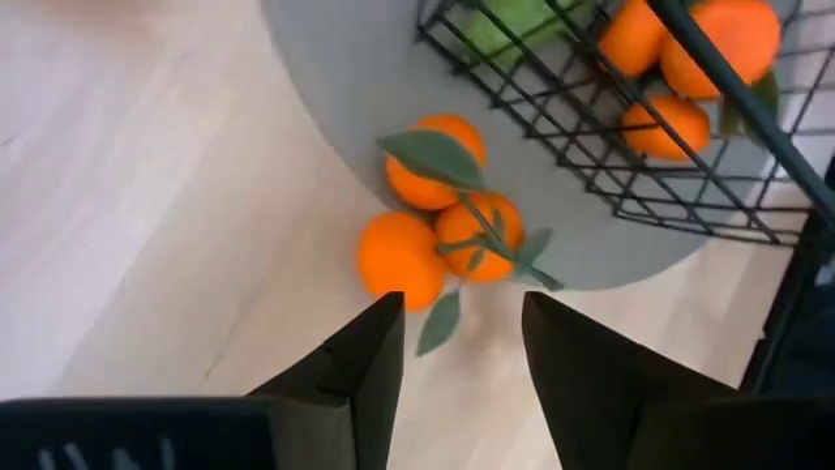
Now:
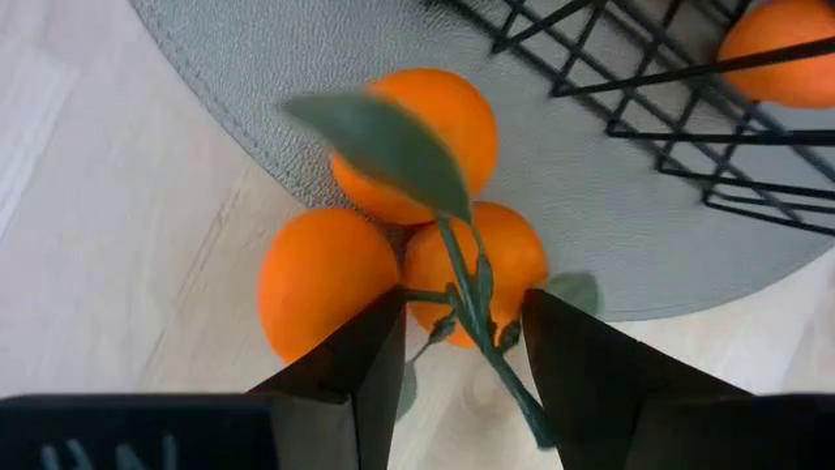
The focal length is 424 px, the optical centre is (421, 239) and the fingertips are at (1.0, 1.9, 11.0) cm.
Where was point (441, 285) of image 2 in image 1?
[468, 234]
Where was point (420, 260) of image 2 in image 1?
[448, 226]
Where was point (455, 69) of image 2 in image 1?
[467, 116]
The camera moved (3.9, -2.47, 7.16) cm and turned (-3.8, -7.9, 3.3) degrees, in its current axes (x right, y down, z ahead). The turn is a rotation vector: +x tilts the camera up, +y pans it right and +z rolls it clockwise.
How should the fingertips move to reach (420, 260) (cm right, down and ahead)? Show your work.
In image 1: (448, 226)
Lens distortion: small
Corrected for the turn = (448, 226) rotated by (3.8, 7.9, -3.3) degrees = (506, 194)
Disparity in x = 506 - 420 = 86 px
Pixels from centre = 506 - 421 = 85 px
Depth = (focal length * move right - pixels from centre * move ahead) / disparity = (424 * 3.9 - 85 * 7.16) / 86 = (1653.6 - 608.6) / 86 = 1045 / 86 = 12.2 cm
Right of the camera = (x - centre x) * depth / focal length = (420 - 421) * 12.2 / 424 = 0.0 cm
Down from the camera = (y - centre y) * depth / focal length = (260 - 239) * 12.2 / 424 = 0.6 cm
Offset = (right, down, depth) - fingertips = (0.0, 0.6, 12.2) - (1.0, 1.9, 11.0) = (-1.0, -1.3, 1.2) cm
Would closing now pinch that exact spot? no
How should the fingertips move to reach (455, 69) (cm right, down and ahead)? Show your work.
In image 1: (467, 116)
Lens distortion: small
Corrected for the turn = (467, 116) rotated by (3.8, 7.9, -3.3) degrees = (521, 77)
Disparity in x = 521 - 455 = 66 px
Pixels from centre = 521 - 421 = 100 px
Depth = (focal length * move right - pixels from centre * move ahead) / disparity = (424 * 3.9 - 100 * 7.16) / 66 = (1653.6 - 716) / 66 = 937.6 / 66 = 14.2 cm
Right of the camera = (x - centre x) * depth / focal length = (455 - 421) * 14.2 / 424 = 1.1 cm
Down from the camera = (y - centre y) * depth / focal length = (69 - 239) * 14.2 / 424 = -5.7 cm
Offset = (right, down, depth) - fingertips = (1.1, -5.7, 14.2) - (1.0, 1.9, 11.0) = (0.1, -7.6, 3.2) cm
Would closing now pinch that exact spot? no
